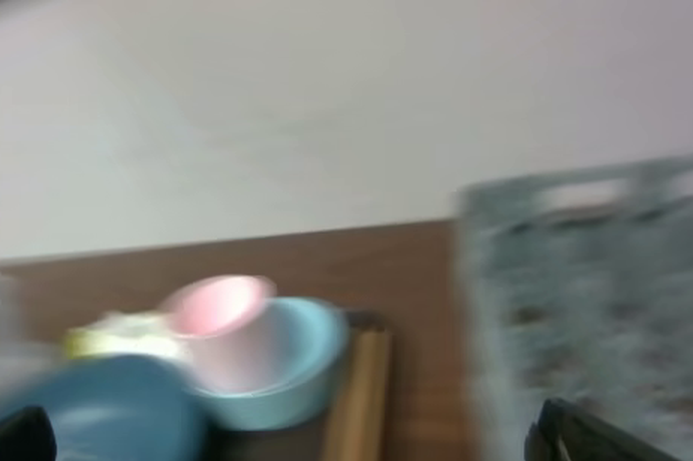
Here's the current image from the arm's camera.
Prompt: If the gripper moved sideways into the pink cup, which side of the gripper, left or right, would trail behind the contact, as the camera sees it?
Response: right

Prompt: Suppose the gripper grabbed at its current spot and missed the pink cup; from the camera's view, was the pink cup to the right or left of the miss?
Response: left

